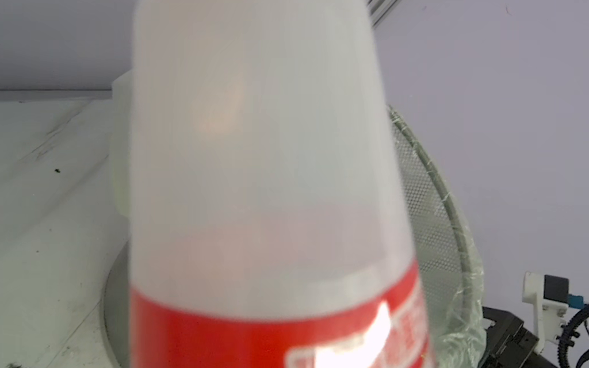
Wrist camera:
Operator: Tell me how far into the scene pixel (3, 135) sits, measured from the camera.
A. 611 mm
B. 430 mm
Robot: B.
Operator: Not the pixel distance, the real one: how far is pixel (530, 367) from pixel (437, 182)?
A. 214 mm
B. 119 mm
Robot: A.
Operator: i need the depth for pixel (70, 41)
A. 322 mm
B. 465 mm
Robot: B.
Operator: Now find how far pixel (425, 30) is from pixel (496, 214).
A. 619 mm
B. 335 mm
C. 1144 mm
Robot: B.
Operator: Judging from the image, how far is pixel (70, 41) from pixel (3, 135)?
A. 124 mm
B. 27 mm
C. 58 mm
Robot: A.
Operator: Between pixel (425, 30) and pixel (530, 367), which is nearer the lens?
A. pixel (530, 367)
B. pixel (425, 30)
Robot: A.
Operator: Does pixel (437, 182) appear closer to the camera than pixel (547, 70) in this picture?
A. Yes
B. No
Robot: A.
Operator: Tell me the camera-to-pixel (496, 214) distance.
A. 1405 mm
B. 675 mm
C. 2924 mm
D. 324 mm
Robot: B.
